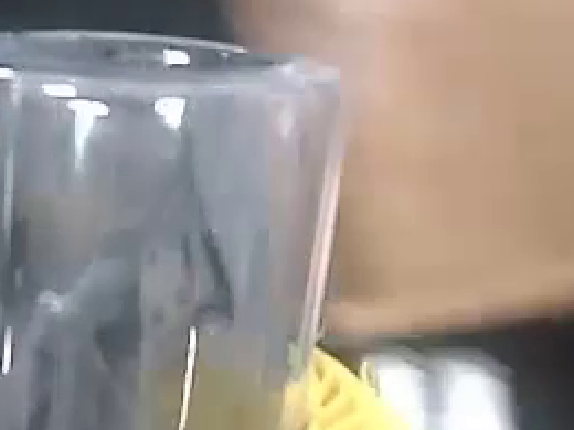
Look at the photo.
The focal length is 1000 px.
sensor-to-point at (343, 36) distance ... 33.1 centimeters.
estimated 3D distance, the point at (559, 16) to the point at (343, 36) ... 6.6 centimeters.
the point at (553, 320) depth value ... 31.6 centimeters.
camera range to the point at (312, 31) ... 32.9 centimeters.
